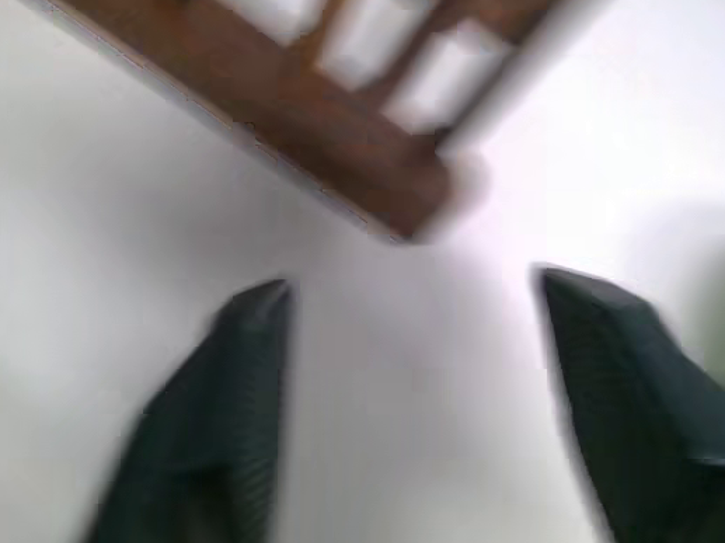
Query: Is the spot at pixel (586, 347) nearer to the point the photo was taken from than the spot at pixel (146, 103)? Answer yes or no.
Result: Yes.
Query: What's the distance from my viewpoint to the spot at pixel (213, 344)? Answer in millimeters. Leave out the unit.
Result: 74
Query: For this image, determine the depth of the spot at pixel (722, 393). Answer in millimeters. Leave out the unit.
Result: 65
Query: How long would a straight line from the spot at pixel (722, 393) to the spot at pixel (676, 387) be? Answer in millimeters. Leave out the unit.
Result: 6
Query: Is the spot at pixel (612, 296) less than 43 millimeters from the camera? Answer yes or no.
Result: No.
